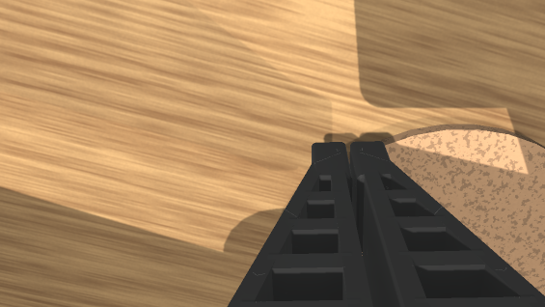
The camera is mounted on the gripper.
Straight-line range from the fingertips to pixel 427,127: three centimetres.
Only counting the approach direction, pixel 5,247 is forward of the fingertip plane by one centimetre.
With respect to the fingers, pixel 5,247 is located on the left.
